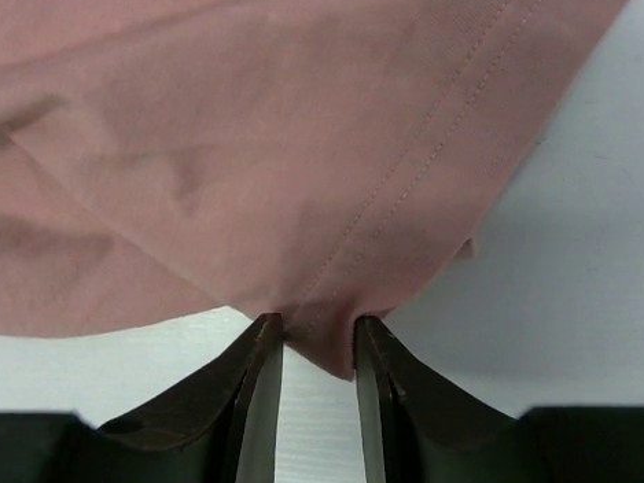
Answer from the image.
What's farther from the viewpoint: the spot at pixel x=485, y=25 or the spot at pixel x=230, y=397? -> spot at pixel x=485, y=25
Straight-line distance, the spot at pixel x=485, y=25 to the spot at pixel x=311, y=321? Use centimeters. Digits only. -> 9.2
From where this photo was taken, how far away is the spot at pixel x=311, y=321? Use centimeters. Digits only. -> 15.8
depth from camera for the spot at pixel x=117, y=3
Use centimeters. Digits only. -> 14.9
Is the spot at pixel x=322, y=232 less than 20 centimeters away from where the picture was taken? -> Yes
which is deeper the spot at pixel x=569, y=18 or the spot at pixel x=46, y=265 -> spot at pixel x=46, y=265
In the actual world, the spot at pixel x=569, y=18 is how far from the spot at pixel x=230, y=397? Use centimeters. Digits only. -> 12.1
Measure the spot at pixel x=322, y=232 to the spot at pixel x=117, y=3, straight line. Use centimeters. Digits only. -> 8.5
